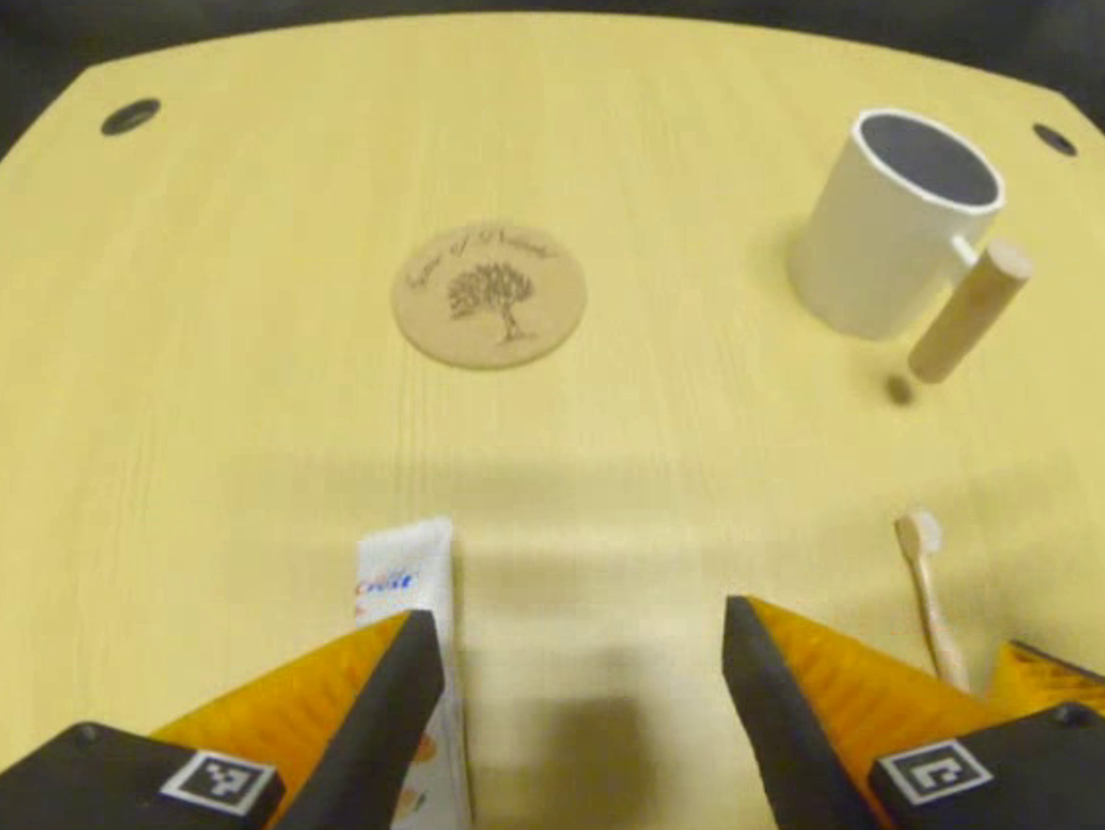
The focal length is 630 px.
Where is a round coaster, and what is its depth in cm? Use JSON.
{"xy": [492, 280], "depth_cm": 32.5}
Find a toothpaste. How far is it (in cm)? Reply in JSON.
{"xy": [406, 555], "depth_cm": 22.4}
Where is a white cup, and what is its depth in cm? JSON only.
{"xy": [913, 195], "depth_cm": 23.9}
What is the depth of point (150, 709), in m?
0.171
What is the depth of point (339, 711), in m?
0.092
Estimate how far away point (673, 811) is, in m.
0.173
